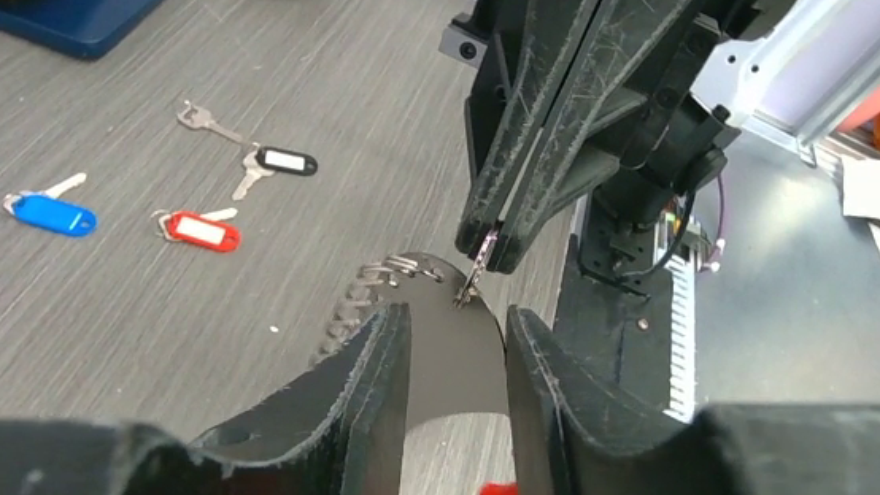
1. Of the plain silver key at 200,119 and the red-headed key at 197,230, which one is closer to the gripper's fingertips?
the red-headed key
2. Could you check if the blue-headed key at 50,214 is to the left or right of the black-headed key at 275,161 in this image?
left
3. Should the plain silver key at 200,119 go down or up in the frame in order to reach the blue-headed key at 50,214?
down
